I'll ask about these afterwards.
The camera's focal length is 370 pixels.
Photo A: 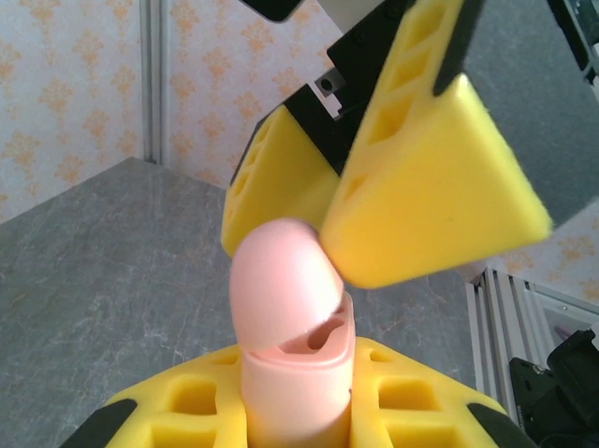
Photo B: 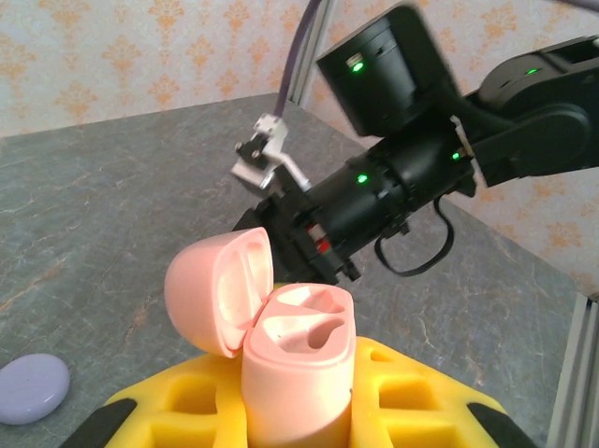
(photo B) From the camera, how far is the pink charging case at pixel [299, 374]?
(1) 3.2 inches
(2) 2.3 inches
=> 2
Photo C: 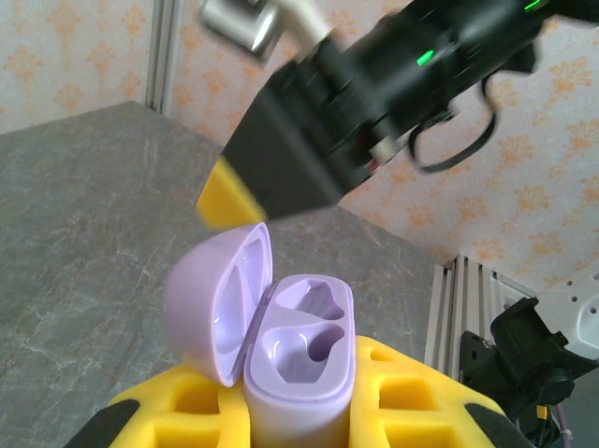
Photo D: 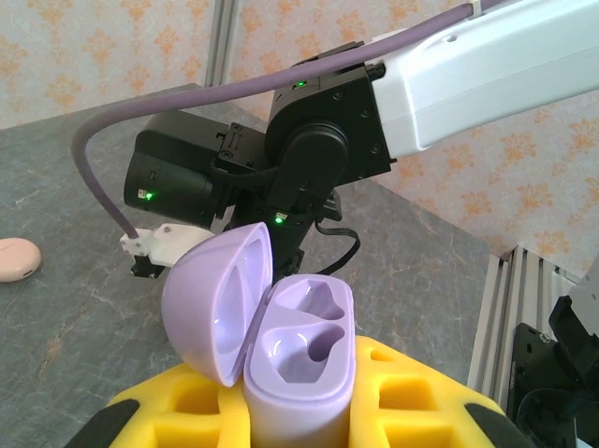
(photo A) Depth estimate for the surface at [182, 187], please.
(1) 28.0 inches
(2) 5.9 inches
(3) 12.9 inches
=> 1
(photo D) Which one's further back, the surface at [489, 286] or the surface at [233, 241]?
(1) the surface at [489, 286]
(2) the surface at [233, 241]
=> 1
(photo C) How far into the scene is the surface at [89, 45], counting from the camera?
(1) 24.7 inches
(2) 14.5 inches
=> 1
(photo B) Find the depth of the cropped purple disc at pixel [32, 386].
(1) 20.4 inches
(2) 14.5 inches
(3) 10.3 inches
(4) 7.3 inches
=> 3
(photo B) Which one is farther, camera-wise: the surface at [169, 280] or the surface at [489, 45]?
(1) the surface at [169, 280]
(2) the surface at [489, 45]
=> 2
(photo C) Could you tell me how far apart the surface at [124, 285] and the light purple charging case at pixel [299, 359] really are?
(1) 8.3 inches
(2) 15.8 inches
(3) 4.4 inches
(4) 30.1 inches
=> 2
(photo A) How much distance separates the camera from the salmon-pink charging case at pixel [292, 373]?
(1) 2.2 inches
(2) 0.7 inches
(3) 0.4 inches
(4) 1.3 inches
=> 1
